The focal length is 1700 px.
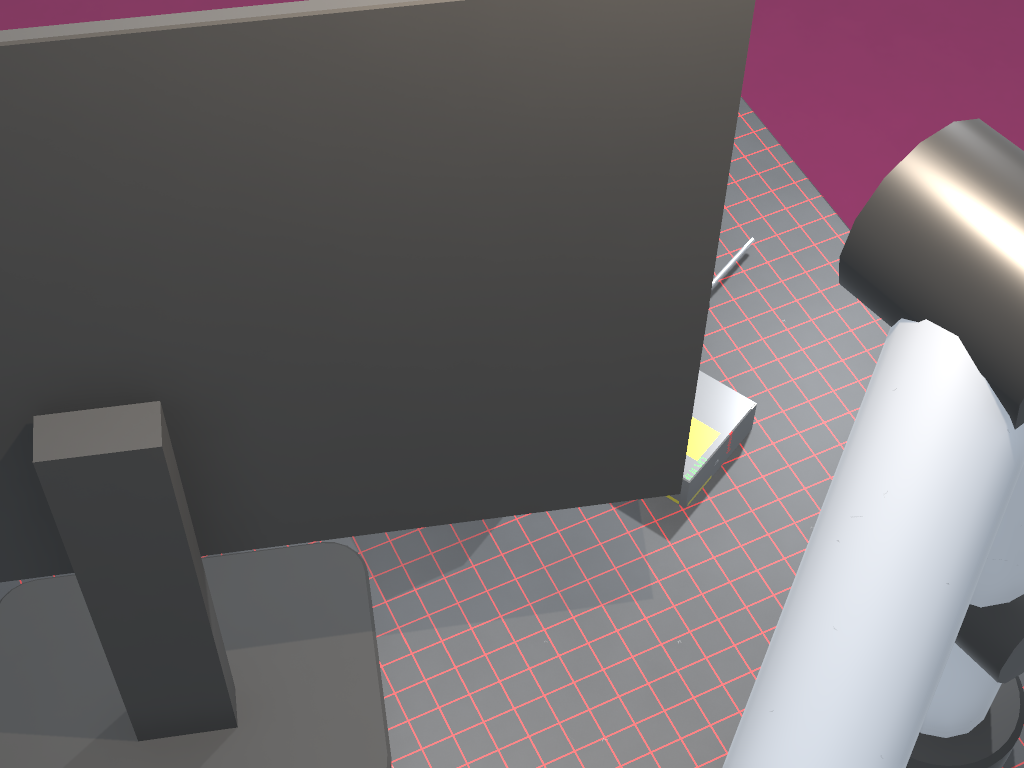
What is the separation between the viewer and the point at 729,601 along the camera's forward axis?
1.012 m

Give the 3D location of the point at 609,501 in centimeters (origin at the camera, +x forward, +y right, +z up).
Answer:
(87.6, 5.0, -6.0)

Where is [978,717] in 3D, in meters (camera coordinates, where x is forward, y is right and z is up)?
(0.914, 0.250, -0.179)

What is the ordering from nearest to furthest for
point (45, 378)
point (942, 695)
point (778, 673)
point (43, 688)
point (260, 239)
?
1. point (778, 673)
2. point (260, 239)
3. point (45, 378)
4. point (942, 695)
5. point (43, 688)

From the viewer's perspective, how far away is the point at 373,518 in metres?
0.854

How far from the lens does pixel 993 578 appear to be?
2.517 ft

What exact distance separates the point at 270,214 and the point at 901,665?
296 millimetres

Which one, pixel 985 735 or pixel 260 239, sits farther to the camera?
pixel 985 735

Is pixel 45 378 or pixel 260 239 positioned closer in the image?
pixel 260 239

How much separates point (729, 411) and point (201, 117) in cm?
51.5

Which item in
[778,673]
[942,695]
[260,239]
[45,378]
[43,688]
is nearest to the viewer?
[778,673]

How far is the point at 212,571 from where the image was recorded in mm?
1011

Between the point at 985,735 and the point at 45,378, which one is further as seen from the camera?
the point at 985,735

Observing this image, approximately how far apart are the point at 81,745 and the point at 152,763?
42 mm

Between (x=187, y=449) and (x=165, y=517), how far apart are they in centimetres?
3.3

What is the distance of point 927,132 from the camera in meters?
2.330

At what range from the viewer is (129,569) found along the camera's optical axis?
2.648 feet

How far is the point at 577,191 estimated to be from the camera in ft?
2.261

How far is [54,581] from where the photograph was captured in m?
1.006

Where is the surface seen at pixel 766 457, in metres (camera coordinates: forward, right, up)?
(1.076, 0.161, -0.046)

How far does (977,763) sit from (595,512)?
0.271 m

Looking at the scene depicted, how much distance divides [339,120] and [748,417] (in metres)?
0.493

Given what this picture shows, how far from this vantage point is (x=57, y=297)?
690mm
